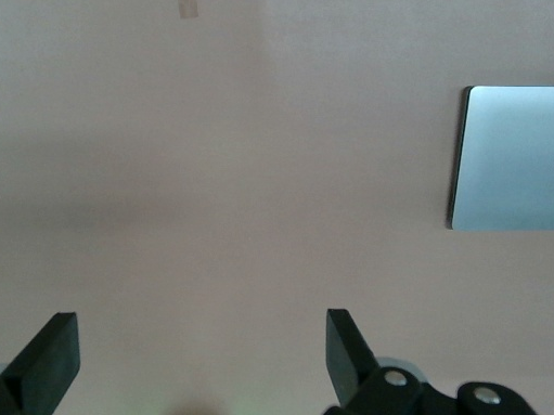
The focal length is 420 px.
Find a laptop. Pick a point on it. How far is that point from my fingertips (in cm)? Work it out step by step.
Where the fingertips would meet: at (204, 318), depth ≈ 16.4 cm
Laptop: at (515, 148), depth ≈ 58.8 cm
Ahead = object depth - fingertip depth = 58.8 - 16.4 = 42.4 cm
Right of the fingertips ≈ 41.2 cm
Down from the fingertips ≈ -7.7 cm
Total distance = √(ahead² + right² + down²) = √(42.4² + 41.2² + (-7.7)²) = 59.6 cm
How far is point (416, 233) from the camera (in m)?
0.620
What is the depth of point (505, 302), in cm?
65.1
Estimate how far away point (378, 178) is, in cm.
59.9
